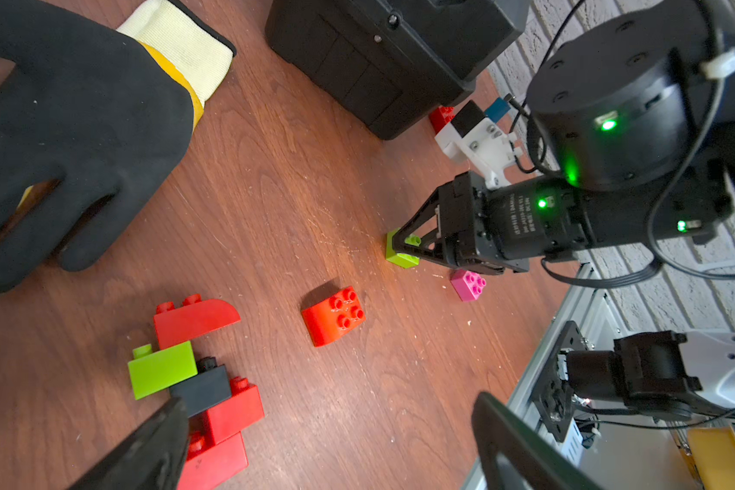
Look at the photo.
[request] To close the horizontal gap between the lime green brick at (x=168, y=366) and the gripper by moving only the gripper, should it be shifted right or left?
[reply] left
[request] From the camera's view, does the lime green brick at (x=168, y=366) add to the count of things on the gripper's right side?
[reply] no
